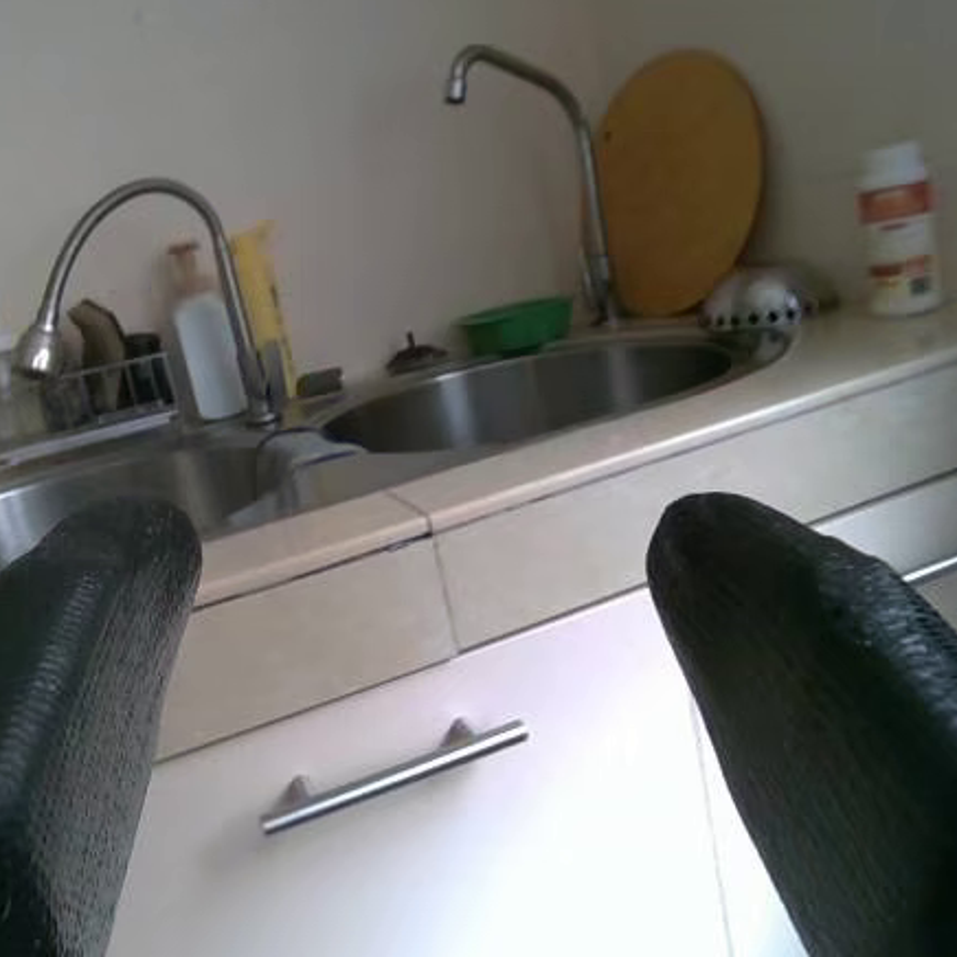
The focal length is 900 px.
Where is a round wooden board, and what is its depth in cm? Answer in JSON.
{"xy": [681, 178], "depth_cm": 94.0}
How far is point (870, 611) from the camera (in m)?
0.07
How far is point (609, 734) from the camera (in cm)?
52.7
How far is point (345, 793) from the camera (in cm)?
45.4
